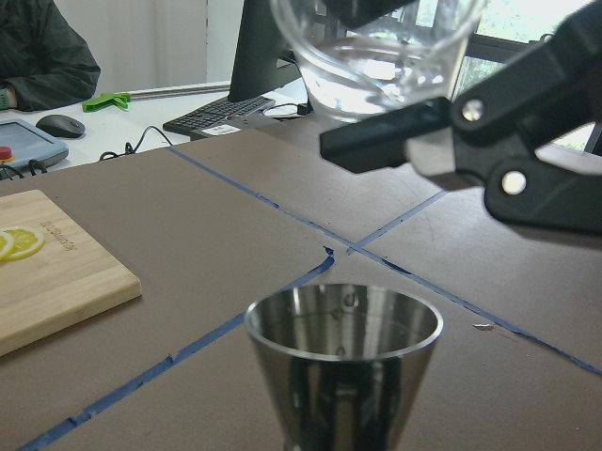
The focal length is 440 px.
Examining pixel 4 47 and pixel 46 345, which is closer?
pixel 46 345

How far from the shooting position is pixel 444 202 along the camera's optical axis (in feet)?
2.256

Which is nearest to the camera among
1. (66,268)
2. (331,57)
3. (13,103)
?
(331,57)

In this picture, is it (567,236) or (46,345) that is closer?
(567,236)

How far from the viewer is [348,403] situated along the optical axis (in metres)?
0.092

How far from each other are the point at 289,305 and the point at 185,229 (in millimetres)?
428

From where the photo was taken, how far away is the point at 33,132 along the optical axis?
0.921 meters

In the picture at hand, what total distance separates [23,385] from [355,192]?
0.495m

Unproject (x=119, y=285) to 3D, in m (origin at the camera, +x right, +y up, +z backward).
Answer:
(-0.166, -0.052, -0.400)

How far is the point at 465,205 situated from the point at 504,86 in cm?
64.0

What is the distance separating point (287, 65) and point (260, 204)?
1.954ft

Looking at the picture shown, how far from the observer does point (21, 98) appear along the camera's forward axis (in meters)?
1.092

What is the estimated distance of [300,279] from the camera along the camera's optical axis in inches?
18.55

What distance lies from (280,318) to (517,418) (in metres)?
0.312

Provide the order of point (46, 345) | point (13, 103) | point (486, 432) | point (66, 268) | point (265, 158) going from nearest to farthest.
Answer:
point (486, 432) → point (46, 345) → point (66, 268) → point (265, 158) → point (13, 103)

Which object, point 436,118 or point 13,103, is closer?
point 436,118

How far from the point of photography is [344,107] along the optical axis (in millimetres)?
112

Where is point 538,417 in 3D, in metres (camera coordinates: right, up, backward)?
(0.190, -0.152, -0.349)

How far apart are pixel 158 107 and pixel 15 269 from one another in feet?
3.138

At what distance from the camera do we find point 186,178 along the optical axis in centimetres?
65.2

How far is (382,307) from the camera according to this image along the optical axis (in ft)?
0.419

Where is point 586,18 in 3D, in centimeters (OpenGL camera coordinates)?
(5.2, 3.8, -7.9)

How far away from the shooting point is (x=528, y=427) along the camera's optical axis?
13.36 inches
